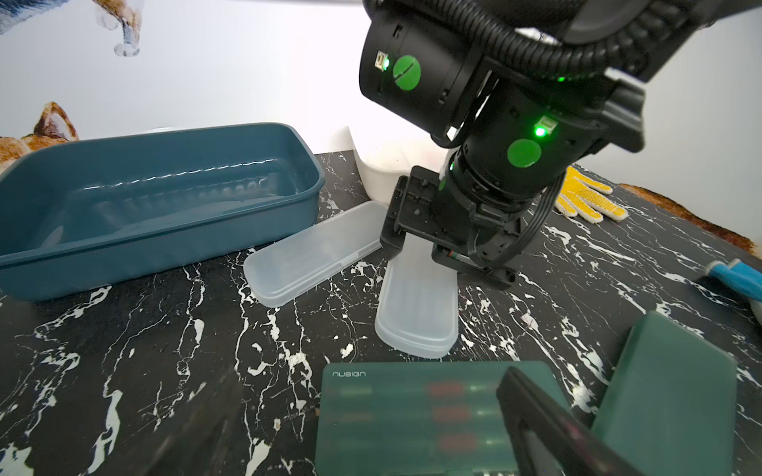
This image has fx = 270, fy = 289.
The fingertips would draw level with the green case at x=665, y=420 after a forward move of 6.0 centimeters.
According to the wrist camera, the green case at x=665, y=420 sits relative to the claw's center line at 12.8 centimeters down.
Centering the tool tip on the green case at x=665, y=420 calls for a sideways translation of 22.7 centimeters right.
